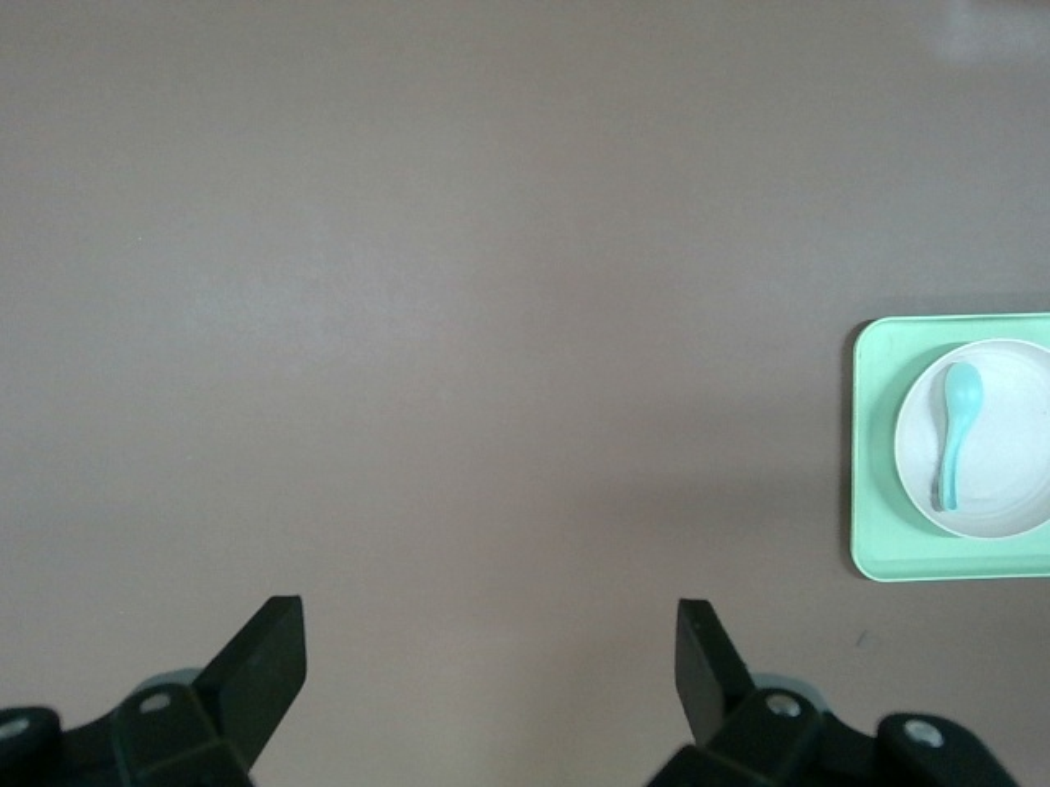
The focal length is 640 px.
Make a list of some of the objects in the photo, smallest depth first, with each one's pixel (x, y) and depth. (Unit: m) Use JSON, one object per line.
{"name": "light blue spoon", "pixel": [963, 384], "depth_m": 0.609}
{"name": "white bowl", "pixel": [1004, 461], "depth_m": 0.629}
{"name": "mint green tray", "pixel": [891, 541], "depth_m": 0.641}

